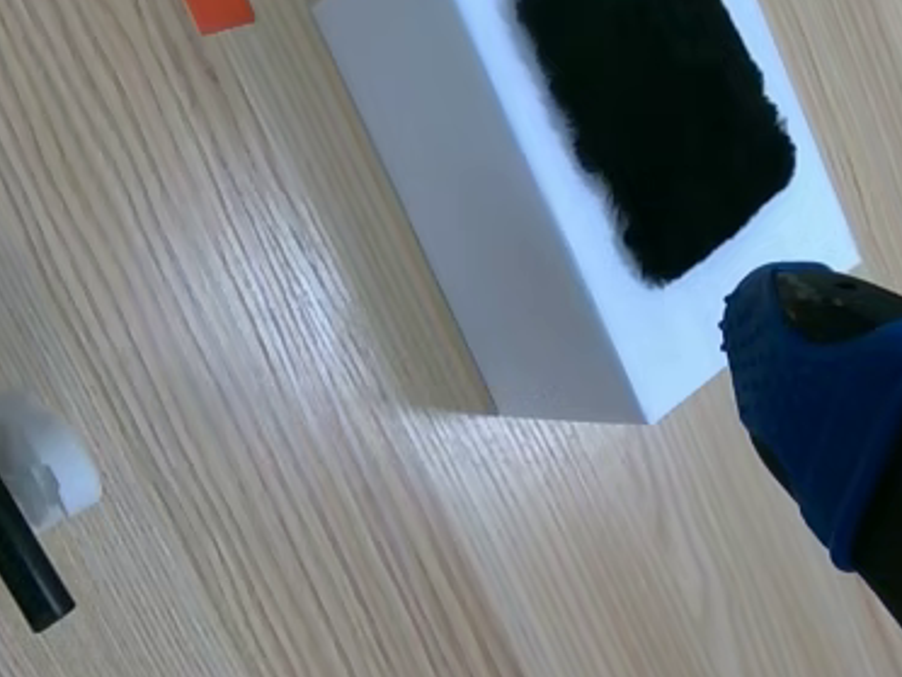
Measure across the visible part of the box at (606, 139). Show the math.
True size ≈ 12.8 cm
Opposite edges: (410, 223), (781, 66)
Apparent size = √((781 − 410)² + (223 − 66)²) = 403 px
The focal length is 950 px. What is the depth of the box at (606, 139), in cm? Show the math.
Distance from the camera = focal length × true size / apparent size = 950 × 12.8 / 403 = 30.2 cm
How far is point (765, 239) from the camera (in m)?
0.291
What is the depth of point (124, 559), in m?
0.272
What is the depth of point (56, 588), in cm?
23.3
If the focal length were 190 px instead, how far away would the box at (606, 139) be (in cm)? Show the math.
Distance from the camera = focal length × true size / apparent size = 190 × 12.8 / 403 = 6.0 cm
